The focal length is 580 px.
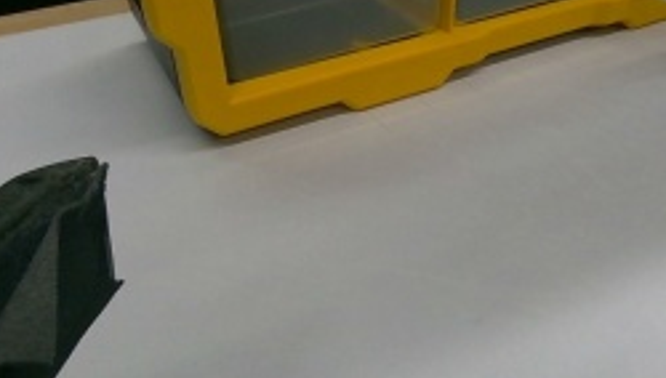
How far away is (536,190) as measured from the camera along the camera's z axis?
232 millimetres

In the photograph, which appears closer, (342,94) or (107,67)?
(342,94)

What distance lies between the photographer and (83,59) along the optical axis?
338 mm

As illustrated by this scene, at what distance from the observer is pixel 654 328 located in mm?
179

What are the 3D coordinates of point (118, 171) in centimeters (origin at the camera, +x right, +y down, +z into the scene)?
(-9.3, -0.8, 25.2)

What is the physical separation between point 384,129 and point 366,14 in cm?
5.4

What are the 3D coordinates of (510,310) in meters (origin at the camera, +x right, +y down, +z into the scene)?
(0.056, 0.038, 0.186)

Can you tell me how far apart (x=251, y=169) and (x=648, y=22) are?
26.8 centimetres

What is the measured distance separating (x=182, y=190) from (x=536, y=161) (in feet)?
0.493

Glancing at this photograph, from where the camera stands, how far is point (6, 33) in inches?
15.63

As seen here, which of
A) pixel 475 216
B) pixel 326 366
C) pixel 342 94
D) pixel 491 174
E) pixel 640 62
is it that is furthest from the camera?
pixel 640 62

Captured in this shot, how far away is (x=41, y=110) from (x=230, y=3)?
12.9 cm

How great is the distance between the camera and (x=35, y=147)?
10.56 inches

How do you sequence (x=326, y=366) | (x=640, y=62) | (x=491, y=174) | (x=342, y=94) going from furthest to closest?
1. (x=640, y=62)
2. (x=342, y=94)
3. (x=491, y=174)
4. (x=326, y=366)

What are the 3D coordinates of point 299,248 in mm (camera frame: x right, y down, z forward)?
(-12, 21, 211)

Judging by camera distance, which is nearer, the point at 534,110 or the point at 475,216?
the point at 475,216

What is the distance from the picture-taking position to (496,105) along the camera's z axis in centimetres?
28.5

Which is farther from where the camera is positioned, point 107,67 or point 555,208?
point 107,67

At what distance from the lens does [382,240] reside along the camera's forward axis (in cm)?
21.3

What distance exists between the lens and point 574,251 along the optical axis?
205 millimetres

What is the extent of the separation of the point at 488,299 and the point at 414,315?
2.6 centimetres

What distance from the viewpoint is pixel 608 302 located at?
0.613 ft

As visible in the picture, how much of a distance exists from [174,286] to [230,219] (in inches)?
1.42
